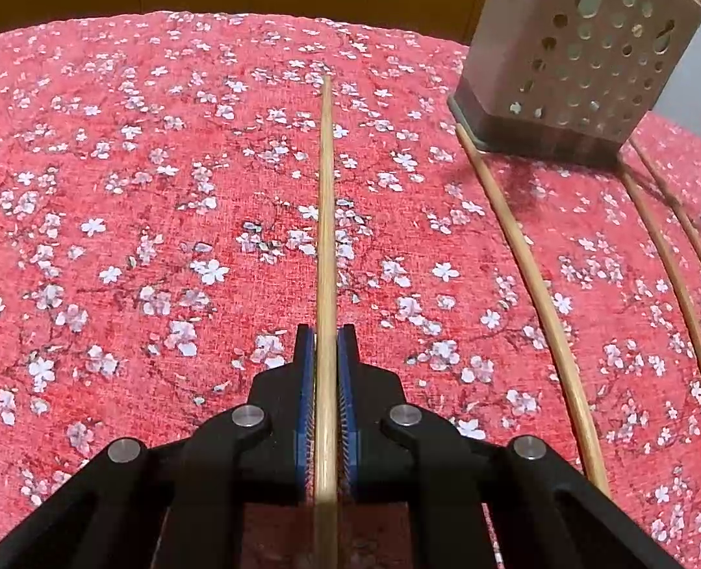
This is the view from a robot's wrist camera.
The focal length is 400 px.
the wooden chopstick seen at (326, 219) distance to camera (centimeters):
15.7
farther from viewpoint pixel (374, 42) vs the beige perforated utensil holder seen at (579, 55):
pixel (374, 42)
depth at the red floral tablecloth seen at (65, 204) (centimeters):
14.2
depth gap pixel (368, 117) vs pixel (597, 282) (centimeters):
3.9
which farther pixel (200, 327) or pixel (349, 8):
pixel (349, 8)
